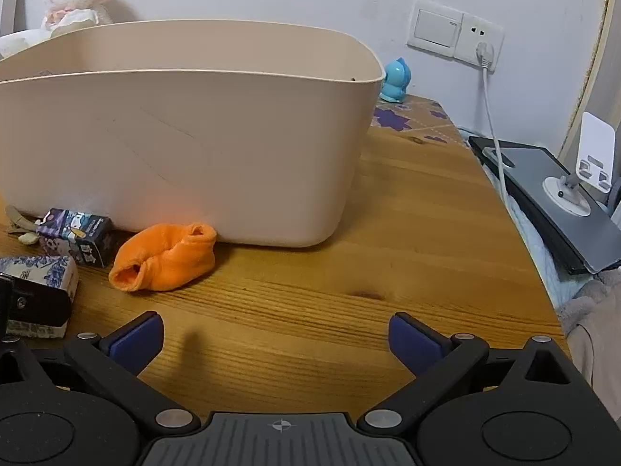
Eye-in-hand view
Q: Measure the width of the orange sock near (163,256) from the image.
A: About 3.9 cm across.
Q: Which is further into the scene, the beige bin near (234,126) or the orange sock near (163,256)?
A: The orange sock lies farther out.
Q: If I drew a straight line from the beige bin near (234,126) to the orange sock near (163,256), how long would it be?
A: Just about 8.3 cm.
